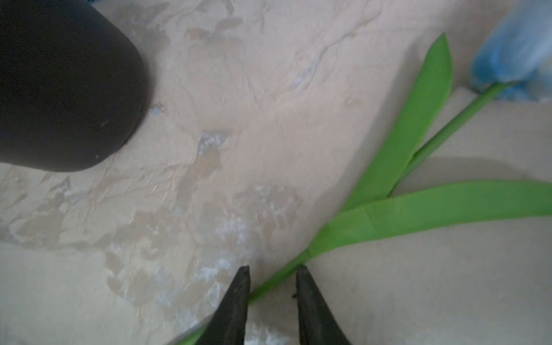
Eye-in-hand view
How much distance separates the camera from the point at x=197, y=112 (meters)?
0.118
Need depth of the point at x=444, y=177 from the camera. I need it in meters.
0.087
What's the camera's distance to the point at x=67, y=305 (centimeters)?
11.4
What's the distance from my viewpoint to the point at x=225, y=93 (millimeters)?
117
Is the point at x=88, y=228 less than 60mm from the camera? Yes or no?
no
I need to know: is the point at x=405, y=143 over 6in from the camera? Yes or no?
no
